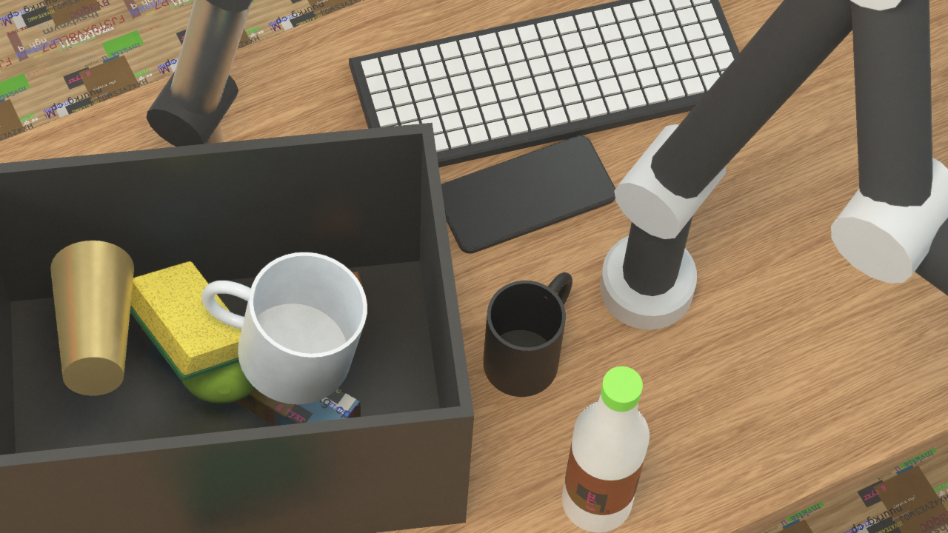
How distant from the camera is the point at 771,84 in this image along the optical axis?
1490mm

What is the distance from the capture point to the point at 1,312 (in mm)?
1801

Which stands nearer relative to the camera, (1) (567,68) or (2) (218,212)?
(2) (218,212)

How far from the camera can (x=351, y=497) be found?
1.702m

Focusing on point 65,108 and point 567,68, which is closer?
point 567,68

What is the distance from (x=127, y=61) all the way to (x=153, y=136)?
91.0 cm

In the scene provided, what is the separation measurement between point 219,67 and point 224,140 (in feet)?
0.901

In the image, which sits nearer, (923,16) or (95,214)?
(923,16)

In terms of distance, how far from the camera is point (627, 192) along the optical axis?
67.30 inches

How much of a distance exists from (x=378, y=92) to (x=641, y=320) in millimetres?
333

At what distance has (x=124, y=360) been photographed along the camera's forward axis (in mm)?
1628

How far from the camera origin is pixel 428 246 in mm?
1766

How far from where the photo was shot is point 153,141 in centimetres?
195.0

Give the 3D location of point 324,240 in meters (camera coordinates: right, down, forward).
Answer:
(-0.129, -0.023, 1.841)

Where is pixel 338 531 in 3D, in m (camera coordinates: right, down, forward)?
(-0.112, 0.221, 1.765)

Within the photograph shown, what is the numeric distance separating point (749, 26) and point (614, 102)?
0.552 ft

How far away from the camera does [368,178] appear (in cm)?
175.8

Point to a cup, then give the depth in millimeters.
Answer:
[92,314], 1628 millimeters

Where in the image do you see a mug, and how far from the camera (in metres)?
(525, 326), 1.861 metres
